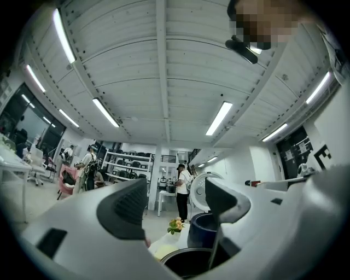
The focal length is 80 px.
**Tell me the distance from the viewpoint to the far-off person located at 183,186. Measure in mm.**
1968

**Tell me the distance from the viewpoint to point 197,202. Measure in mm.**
453

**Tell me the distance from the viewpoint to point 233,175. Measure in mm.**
3388

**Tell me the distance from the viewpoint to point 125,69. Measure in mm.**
1177

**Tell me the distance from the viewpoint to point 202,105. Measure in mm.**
1975

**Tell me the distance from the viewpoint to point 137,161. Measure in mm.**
2896

